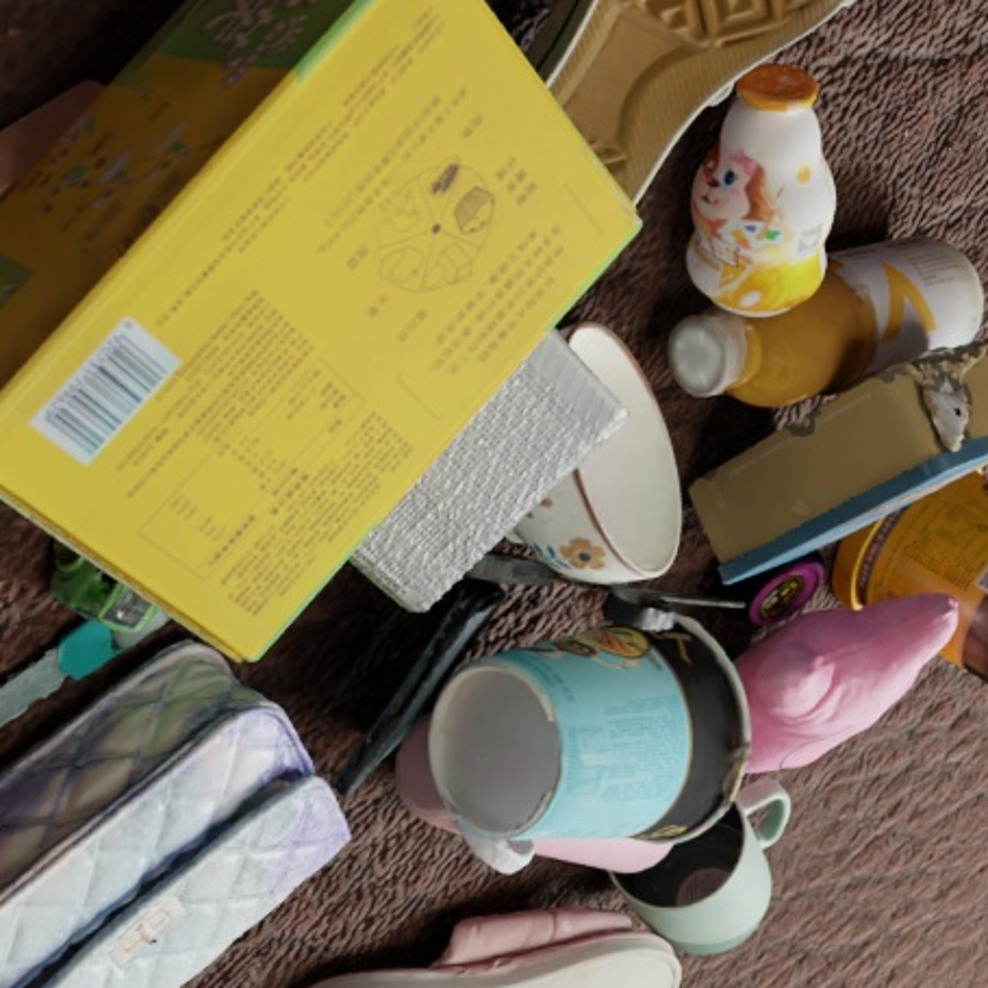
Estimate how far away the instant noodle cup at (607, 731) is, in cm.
89.6
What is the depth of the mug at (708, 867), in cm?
116.5
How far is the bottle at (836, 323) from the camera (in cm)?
96.2
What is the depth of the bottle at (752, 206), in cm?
87.1
